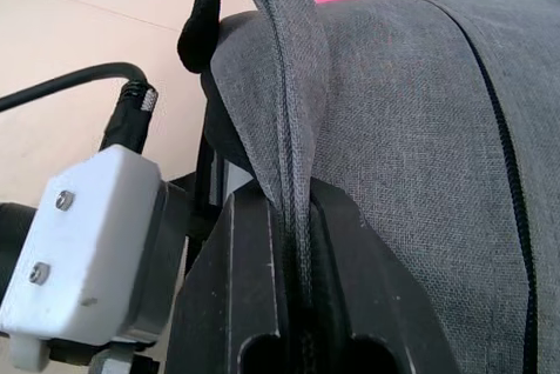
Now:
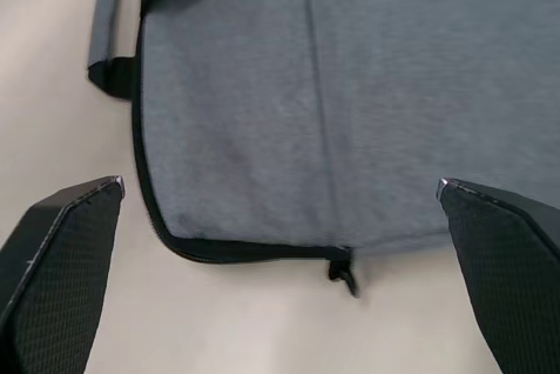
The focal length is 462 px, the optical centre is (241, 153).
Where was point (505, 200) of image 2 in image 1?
on the gripper
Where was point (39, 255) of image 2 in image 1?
on the gripper
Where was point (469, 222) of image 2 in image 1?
on the gripper
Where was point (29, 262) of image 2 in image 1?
on the gripper
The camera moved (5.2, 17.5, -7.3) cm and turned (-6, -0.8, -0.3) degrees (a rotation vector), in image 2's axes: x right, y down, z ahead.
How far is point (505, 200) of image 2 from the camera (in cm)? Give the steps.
Match in image 1: it moves with the camera, so can't triangulate
Depth by eye ≈ 8.1 cm
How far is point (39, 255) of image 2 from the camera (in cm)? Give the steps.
Match in image 1: it moves with the camera, so can't triangulate
Depth by eye ≈ 6.5 cm
